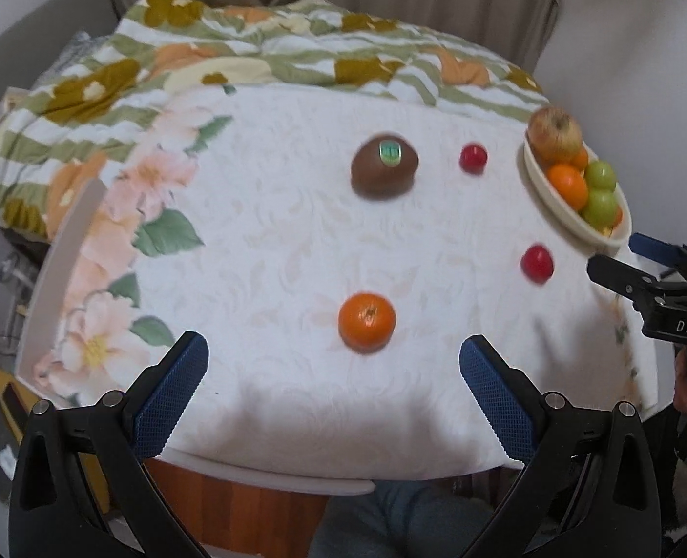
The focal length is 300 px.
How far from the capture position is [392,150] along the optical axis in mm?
231

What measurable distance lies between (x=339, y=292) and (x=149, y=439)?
0.17m

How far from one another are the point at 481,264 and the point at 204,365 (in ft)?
0.74

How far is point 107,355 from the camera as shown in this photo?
6.82 inches

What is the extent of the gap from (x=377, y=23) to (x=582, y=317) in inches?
48.29

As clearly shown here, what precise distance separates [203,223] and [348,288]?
0.13 meters

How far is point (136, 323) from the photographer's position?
0.19 metres

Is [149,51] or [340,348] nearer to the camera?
[340,348]

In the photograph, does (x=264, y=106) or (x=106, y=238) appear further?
(x=264, y=106)

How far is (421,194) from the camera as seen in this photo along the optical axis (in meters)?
0.27

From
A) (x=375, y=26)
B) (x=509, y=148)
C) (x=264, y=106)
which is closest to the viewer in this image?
(x=264, y=106)

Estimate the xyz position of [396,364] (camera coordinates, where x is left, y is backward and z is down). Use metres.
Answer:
(-0.037, -0.201, 0.060)

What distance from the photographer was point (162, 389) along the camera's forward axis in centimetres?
7.2

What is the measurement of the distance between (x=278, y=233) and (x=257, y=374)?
0.11m

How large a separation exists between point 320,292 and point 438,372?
0.339 feet

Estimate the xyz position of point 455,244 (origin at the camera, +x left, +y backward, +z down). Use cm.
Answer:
(-9.7, -24.8, -2.9)

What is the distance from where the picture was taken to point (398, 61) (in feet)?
2.24

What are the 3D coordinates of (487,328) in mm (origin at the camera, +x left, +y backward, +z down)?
(-115, -219, 42)

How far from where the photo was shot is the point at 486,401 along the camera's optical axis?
8.8 cm

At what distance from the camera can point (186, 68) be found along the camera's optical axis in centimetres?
54.9

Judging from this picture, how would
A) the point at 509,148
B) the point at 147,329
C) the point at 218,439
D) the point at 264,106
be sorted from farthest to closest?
1. the point at 509,148
2. the point at 264,106
3. the point at 147,329
4. the point at 218,439

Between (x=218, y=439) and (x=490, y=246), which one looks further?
(x=490, y=246)

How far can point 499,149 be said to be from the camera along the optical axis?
31.6 centimetres
